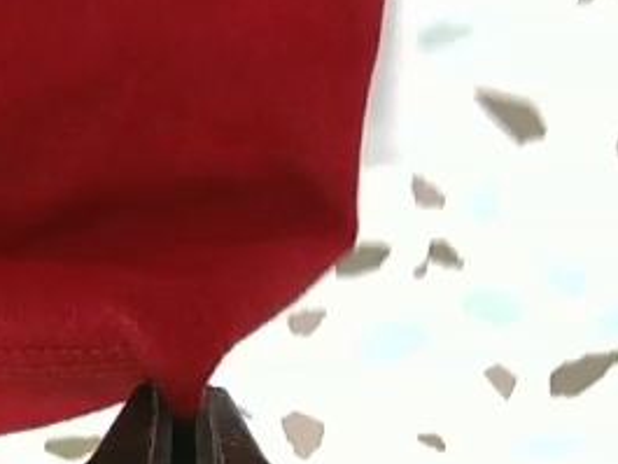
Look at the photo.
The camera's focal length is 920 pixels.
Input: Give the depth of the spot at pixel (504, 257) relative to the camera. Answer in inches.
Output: About 8.6 inches
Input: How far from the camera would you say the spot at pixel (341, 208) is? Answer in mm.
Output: About 190 millimetres
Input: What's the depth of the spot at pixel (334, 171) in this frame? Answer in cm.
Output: About 18.7 centimetres
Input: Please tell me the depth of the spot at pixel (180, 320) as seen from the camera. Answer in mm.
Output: About 153 millimetres
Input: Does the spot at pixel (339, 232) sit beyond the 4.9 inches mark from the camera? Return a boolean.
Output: True
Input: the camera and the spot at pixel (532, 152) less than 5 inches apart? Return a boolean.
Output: False
